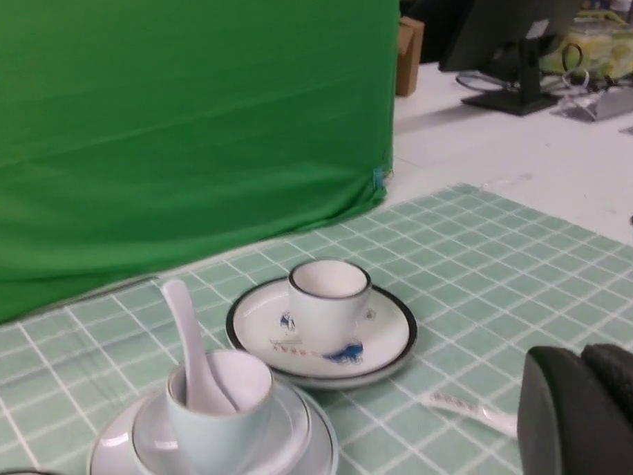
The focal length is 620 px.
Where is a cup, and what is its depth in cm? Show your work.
Pixel: (330, 283)
Edge pixels: (329, 258), (329, 355)
Apparent size = 355 - 258 = 97 px
Real size ≈ 9.3 cm
Distance from the camera = focal length * real size / apparent size = 620 * 9.3 / 97 = 59.4 cm
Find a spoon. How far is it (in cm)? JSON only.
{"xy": [207, 399], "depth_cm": 45.5}
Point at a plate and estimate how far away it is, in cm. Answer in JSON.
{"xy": [260, 325], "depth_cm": 64.3}
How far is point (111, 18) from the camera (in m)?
0.608
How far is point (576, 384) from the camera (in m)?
0.100
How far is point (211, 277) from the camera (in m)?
0.738
